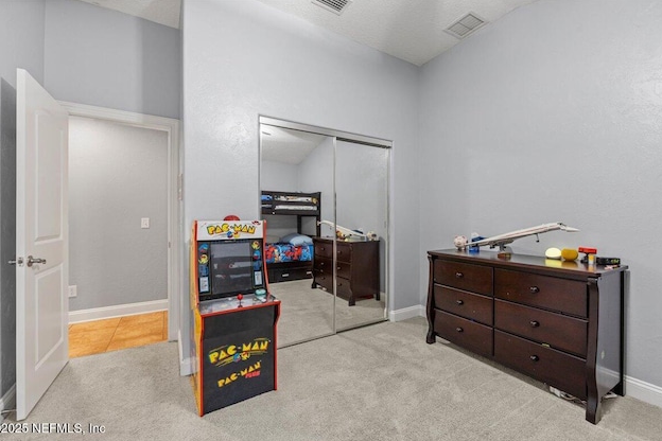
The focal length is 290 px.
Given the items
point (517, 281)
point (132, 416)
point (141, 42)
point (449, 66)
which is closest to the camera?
point (132, 416)

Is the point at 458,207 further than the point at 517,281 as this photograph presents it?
Yes

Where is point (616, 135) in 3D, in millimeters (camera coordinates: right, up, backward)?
(2009, 600, -2100)

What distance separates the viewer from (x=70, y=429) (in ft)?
5.43

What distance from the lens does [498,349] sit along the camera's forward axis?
225 centimetres

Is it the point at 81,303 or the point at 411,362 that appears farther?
the point at 81,303

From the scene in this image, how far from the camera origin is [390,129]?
134 inches

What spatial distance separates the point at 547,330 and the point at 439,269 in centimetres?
92

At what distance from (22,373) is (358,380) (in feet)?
6.77

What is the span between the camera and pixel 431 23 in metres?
2.83

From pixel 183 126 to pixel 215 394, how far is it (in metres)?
1.93

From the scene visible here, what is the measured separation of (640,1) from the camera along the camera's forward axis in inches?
78.6

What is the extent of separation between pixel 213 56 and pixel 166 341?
2.65 m

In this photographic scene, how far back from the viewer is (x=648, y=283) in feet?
6.47

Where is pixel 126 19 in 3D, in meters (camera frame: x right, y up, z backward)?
(-1.82, 1.79, -2.62)

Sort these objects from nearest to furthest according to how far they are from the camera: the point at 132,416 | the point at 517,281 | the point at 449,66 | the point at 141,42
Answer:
the point at 132,416 → the point at 517,281 → the point at 141,42 → the point at 449,66

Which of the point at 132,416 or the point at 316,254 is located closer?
the point at 132,416

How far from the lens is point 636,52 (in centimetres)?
202

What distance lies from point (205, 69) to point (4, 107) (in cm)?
127

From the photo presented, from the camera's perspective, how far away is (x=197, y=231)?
201cm

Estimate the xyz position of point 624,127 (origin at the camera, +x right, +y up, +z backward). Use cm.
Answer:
(203, 64, -207)

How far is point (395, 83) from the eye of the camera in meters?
3.43

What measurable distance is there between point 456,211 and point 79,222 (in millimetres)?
4322
